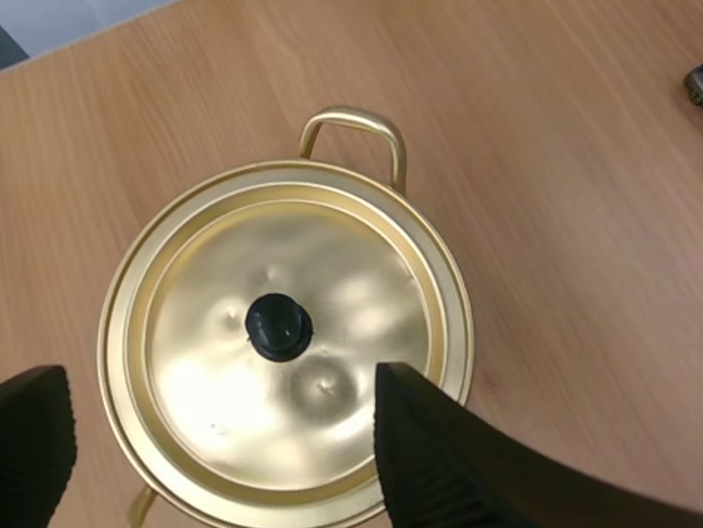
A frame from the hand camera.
Before I pick it up, is the knob at (278, 324) wider than 5 cm? no
Looking at this photo, what's the depth of the knob at (278, 324)? Reply in plain English. That's 23.7 cm.
